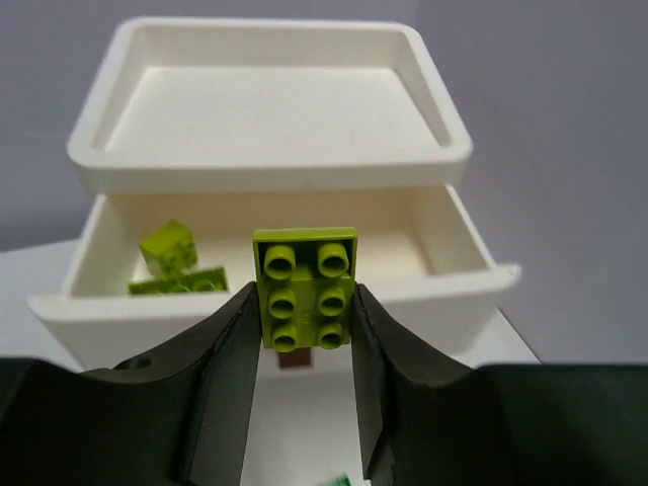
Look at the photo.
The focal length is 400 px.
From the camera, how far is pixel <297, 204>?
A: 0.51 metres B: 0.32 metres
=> B
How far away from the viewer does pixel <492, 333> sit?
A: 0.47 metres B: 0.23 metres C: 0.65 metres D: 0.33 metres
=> A
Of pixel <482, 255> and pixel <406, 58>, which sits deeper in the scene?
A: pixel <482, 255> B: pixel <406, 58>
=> B
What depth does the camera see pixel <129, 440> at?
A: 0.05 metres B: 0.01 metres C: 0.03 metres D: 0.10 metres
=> A
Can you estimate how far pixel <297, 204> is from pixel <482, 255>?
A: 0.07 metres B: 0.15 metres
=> B
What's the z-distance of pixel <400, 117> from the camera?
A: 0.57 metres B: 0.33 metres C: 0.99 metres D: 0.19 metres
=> B
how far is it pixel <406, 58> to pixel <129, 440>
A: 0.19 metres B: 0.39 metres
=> B
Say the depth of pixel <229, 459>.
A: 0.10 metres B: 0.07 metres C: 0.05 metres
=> A
